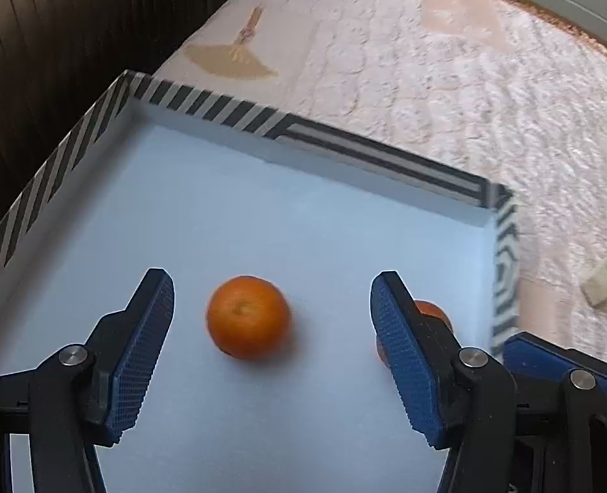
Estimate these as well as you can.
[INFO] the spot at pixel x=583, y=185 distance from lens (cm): 25.6
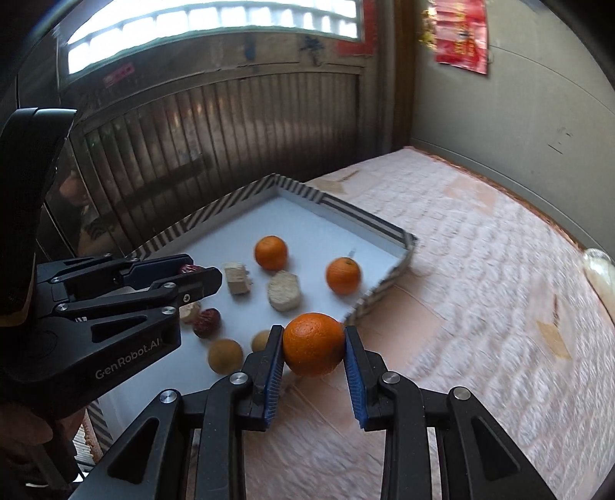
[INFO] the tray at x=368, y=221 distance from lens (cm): 24.2
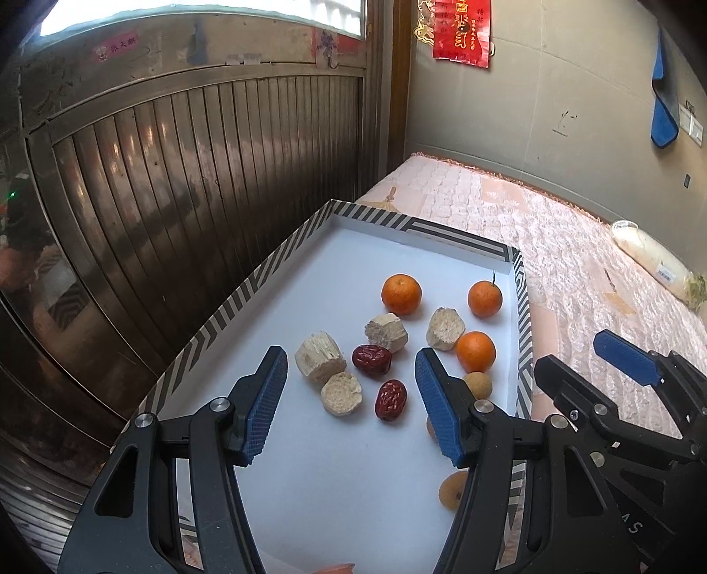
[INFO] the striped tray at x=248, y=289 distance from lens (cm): 21.0
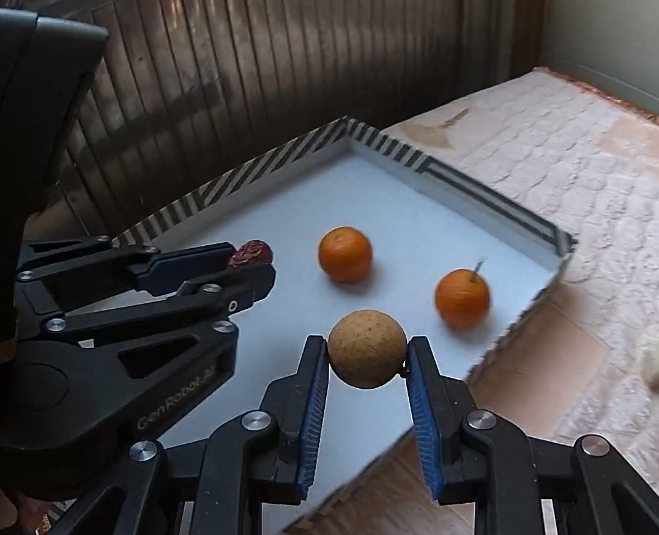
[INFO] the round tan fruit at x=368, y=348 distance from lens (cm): 11.0
